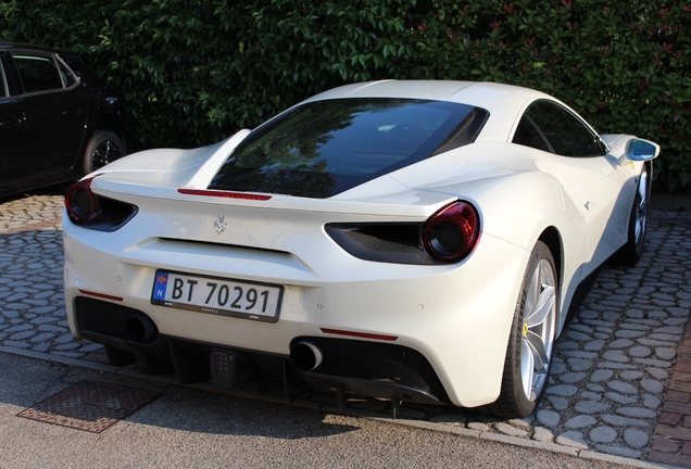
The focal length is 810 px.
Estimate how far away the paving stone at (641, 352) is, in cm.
422.3
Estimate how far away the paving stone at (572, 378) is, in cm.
391.8
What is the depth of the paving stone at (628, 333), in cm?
449.2
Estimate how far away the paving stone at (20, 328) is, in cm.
464.5
